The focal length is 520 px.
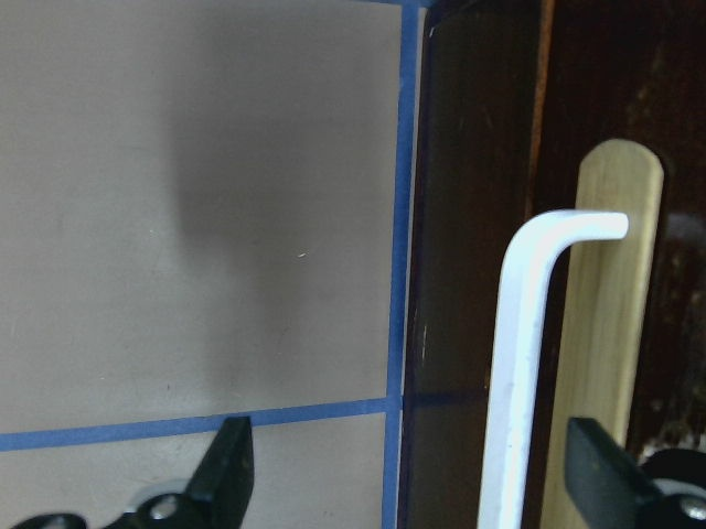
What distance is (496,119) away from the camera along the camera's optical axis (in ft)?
0.722

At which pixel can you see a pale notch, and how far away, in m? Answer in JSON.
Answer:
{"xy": [618, 331], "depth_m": 0.152}

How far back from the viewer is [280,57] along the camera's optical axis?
0.273 metres

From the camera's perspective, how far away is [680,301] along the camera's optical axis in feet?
0.472

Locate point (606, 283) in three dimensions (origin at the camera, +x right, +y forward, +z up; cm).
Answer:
(7.4, 15.6, -0.6)

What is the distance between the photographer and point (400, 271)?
316mm

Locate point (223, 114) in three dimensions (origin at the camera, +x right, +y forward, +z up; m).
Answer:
(-0.073, 0.272, 0.079)

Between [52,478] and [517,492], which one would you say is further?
[52,478]

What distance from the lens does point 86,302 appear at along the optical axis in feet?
0.898

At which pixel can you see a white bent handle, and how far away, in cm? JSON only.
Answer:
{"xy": [519, 365], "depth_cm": 14.6}

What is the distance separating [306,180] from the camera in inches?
11.44

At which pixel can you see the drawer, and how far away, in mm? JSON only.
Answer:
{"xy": [682, 132], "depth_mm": 140}

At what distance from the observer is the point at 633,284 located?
0.147 m

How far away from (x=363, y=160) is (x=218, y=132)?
81mm

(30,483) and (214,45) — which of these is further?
(30,483)

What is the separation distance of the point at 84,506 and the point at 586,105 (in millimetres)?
328

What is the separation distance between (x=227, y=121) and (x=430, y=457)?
22.0 centimetres

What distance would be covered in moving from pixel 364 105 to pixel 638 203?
0.179m

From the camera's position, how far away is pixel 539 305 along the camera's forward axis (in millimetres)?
143

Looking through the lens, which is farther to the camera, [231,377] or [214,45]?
[231,377]
